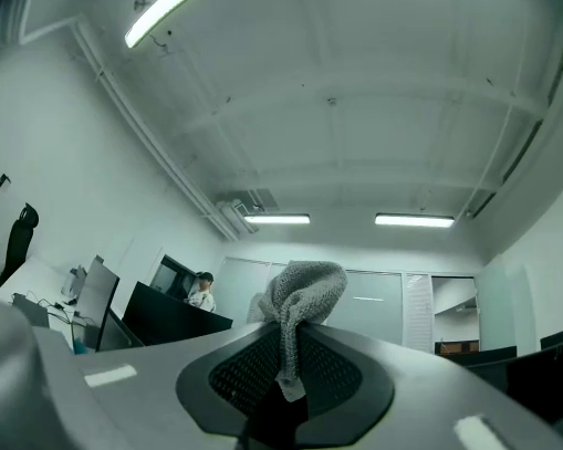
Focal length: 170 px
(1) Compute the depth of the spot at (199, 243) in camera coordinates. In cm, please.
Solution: about 324.0cm
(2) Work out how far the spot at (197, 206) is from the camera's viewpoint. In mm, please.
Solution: about 2895mm
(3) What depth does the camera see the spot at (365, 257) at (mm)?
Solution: about 2632mm
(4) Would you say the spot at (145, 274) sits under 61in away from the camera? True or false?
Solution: false
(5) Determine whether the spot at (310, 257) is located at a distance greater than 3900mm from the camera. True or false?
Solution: false
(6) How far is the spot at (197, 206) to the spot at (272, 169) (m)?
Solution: about 1.507m
